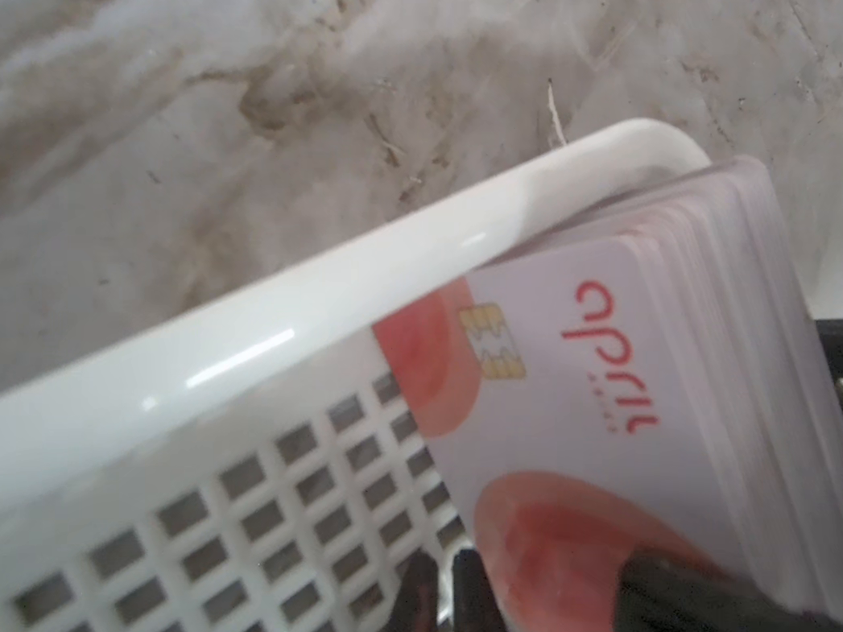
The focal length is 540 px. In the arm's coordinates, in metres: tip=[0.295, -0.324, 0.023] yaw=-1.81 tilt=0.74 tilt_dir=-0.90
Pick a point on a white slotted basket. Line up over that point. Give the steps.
White slotted basket: at (118, 558)
Spot straight below the gripper: (410, 568)
Gap right in the picture ≈ -0.049 m
Gap up in the picture ≈ 0.012 m
Picture right, in the arm's axes = (cos(yaw), sin(yaw)) = (cos(-1.81), sin(-1.81)) = (-0.237, -0.972)
Picture up, in the arm's axes = (-sin(yaw), cos(yaw)) = (0.972, -0.237)
Move = gap right * picture right + gap up * picture up = -0.049 * (-0.237, -0.972) + 0.012 * (0.972, -0.237) = (0.023, 0.045) m
Goal = tip + move = (0.295, -0.324) + (0.023, 0.045) = (0.318, -0.279) m
Distance to move = sqrt(0.023^2 + 0.045^2) = 0.051 m
Lined up already (within 0.02 m)? 0.051 >= 0.02, so no
